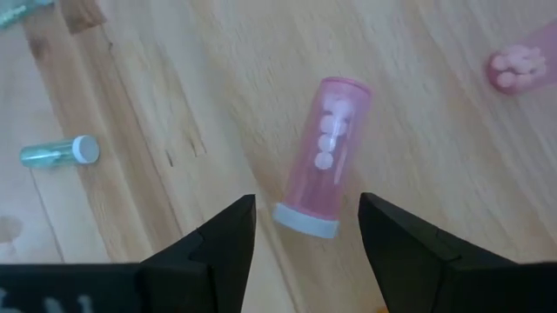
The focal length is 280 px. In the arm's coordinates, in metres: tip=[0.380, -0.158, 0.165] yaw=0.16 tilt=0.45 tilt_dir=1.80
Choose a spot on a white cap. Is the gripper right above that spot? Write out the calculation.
White cap: pixel (85, 150)
Going straight down, the gripper lands at: (307, 203)
Error right in the image: about -0.202 m
Error up in the image: about 0.038 m
Image right, in the arm's axes = (cos(yaw), sin(yaw)) = (cos(0.16), sin(0.16)) = (0.987, 0.159)
Image up, in the arm's axes = (-sin(yaw), cos(yaw)) = (-0.159, 0.987)
Move = error right * image right + error up * image up = -0.202 * (0.987, 0.159) + 0.038 * (-0.159, 0.987) = (-0.205, 0.005) m
New position = tip + move = (0.380, -0.158) + (-0.205, 0.005) = (0.175, -0.153) m
Length of the move = sqrt((-0.205)^2 + 0.005^2) = 0.205 m
Lined up (within 0.02 m)? 0.205 >= 0.02, so no
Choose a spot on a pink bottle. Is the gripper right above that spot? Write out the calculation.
Pink bottle: pixel (308, 209)
Going straight down, the gripper lands at: (307, 203)
Error right in the image: about 0.001 m
Error up in the image: about -0.003 m
Image right, in the arm's axes = (cos(yaw), sin(yaw)) = (cos(0.16), sin(0.16)) = (0.987, 0.159)
Image up, in the arm's axes = (-sin(yaw), cos(yaw)) = (-0.159, 0.987)
Move = error right * image right + error up * image up = 0.001 * (0.987, 0.159) + (-0.003) * (-0.159, 0.987) = (0.001, -0.003) m
New position = tip + move = (0.380, -0.158) + (0.001, -0.003) = (0.381, -0.161) m
Length of the move = sqrt(0.001^2 + (-0.003)^2) = 0.003 m
Lined up (within 0.02 m)? 0.003 < 0.02, so yes
